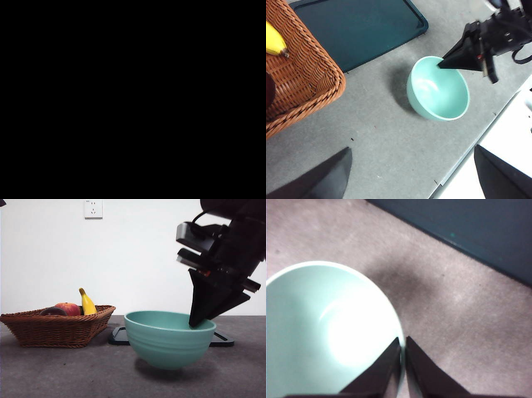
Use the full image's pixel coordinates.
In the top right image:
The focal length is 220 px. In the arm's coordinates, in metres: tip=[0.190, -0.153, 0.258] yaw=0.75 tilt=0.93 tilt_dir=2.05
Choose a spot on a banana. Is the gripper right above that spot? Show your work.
Banana: pixel (270, 37)
Spot straight below the gripper: (360, 198)
Offset right in the picture ≈ -0.160 m
Offset up in the picture ≈ 0.201 m
Picture right, in the arm's axes = (cos(yaw), sin(yaw)) = (cos(0.75), sin(0.75)) = (0.732, 0.682)
Picture up, in the arm's axes = (-sin(yaw), cos(yaw)) = (-0.682, 0.732)
Move = offset right · picture right + offset up · picture up = -0.160 · (0.732, 0.682) + 0.201 · (-0.682, 0.732) = (-0.254, 0.038) m
New position = tip + move = (0.190, -0.153) + (-0.254, 0.038) = (-0.064, -0.115) m
Distance to move = √((-0.254)² + 0.038²) = 0.257 m
Lined up (within 0.02 m)? 0.257 ≥ 0.02, so no
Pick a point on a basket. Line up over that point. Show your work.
Basket: pixel (304, 85)
Spot straight below the gripper: (360, 198)
Offset right in the picture ≈ -0.109 m
Offset up in the picture ≈ 0.159 m
Picture right, in the arm's axes = (cos(yaw), sin(yaw)) = (cos(0.75), sin(0.75)) = (0.732, 0.682)
Picture up, in the arm's axes = (-sin(yaw), cos(yaw)) = (-0.682, 0.732)
Move = offset right · picture right + offset up · picture up = -0.109 · (0.732, 0.682) + 0.159 · (-0.682, 0.732) = (-0.188, 0.042) m
New position = tip + move = (0.190, -0.153) + (-0.188, 0.042) = (0.002, -0.111) m
Distance to move = √((-0.188)² + 0.042²) = 0.193 m
Lined up before moving (within 0.02 m)? 0.193 ≥ 0.02, so no
